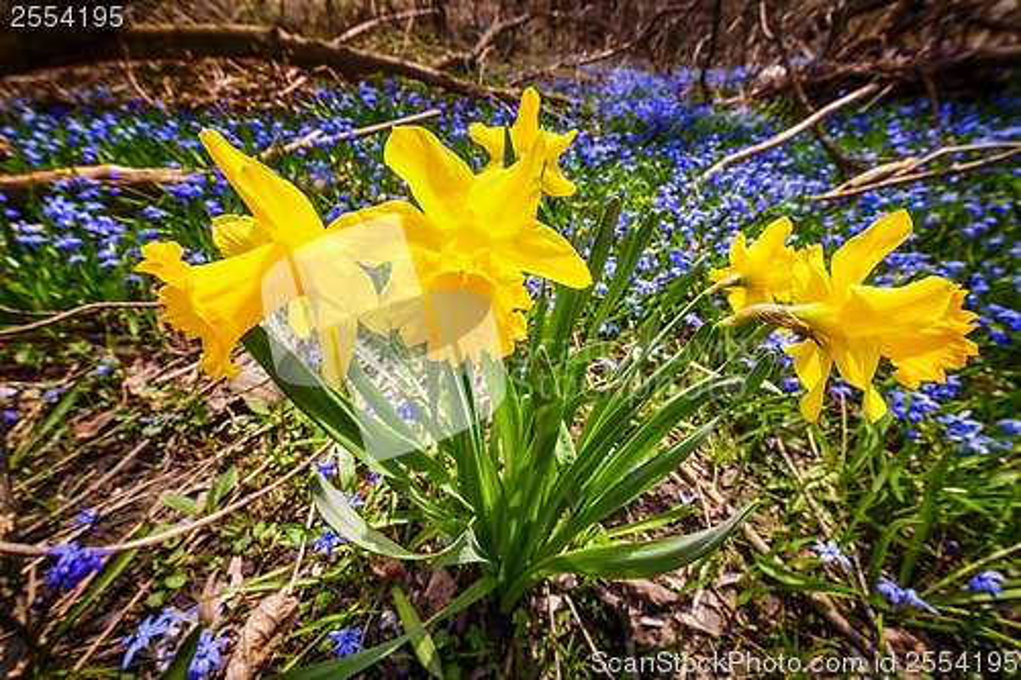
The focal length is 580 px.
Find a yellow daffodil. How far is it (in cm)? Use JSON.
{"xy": [266, 270], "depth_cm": 20.6}
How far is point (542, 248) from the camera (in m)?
0.218
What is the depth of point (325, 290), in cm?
20.3
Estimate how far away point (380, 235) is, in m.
0.200
